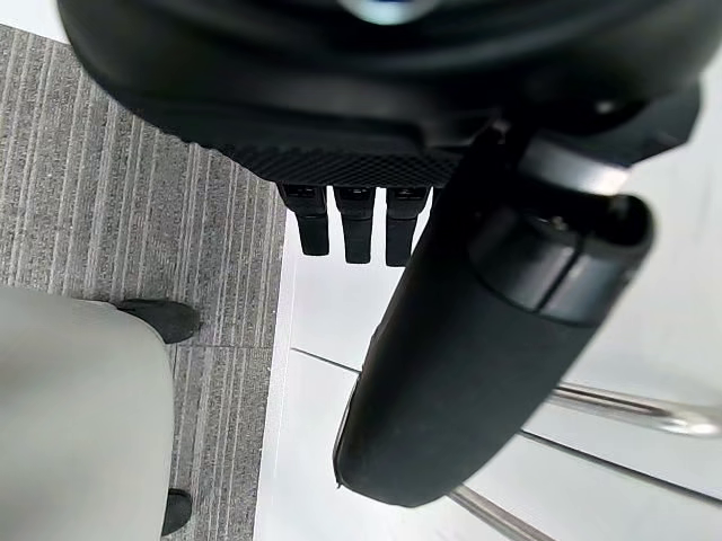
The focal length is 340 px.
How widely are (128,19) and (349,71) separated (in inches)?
1.03

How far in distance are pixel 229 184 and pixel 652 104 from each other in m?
0.68

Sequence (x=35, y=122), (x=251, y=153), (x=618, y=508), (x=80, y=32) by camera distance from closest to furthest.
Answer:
(x=80, y=32) < (x=251, y=153) < (x=618, y=508) < (x=35, y=122)

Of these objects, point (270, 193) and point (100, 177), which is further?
point (270, 193)

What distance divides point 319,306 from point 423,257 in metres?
0.47

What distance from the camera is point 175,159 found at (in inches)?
23.11

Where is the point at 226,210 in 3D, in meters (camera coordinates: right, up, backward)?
(-0.280, 0.140, -0.624)

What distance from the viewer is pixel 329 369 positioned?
0.47 metres

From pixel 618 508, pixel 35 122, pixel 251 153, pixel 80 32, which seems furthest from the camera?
pixel 35 122

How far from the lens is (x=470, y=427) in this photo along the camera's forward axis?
0.07 m

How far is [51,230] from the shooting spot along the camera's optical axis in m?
0.50

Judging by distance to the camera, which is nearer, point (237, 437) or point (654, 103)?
point (654, 103)

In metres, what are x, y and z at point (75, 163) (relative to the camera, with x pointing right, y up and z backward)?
(-0.473, 0.190, -0.521)

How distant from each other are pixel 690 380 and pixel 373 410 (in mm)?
155

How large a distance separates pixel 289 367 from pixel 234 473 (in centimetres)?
23.5

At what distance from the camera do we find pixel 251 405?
2.059ft

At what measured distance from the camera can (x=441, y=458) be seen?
0.07 metres

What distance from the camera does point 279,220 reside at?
2.206ft

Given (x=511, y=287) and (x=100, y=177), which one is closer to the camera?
(x=511, y=287)

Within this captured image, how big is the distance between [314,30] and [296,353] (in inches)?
21.79

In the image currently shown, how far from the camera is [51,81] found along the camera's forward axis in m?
0.51

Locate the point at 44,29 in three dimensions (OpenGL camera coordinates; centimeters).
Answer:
(-51.4, 39.4, -49.6)

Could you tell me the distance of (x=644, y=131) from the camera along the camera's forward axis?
1.77 inches
